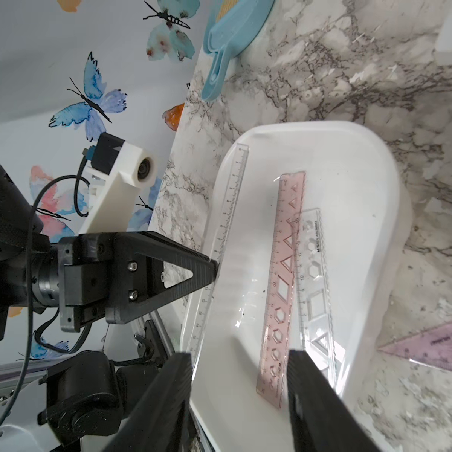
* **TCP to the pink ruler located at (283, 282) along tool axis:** 13.4 cm.
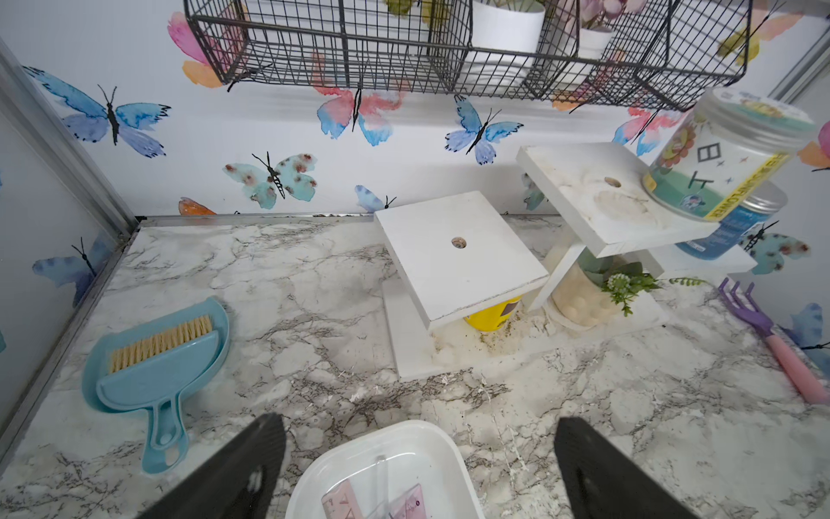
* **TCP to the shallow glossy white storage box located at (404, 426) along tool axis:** 13.4 cm.
